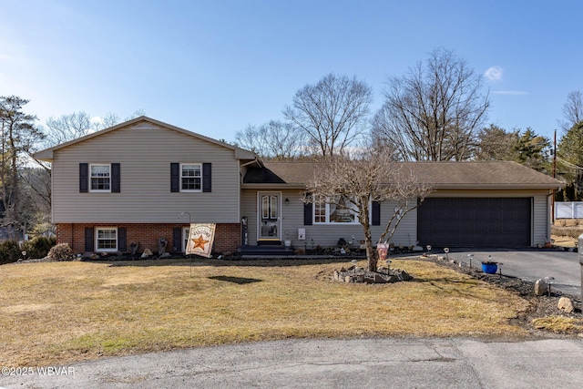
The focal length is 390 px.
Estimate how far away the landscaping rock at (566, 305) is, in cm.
684.8
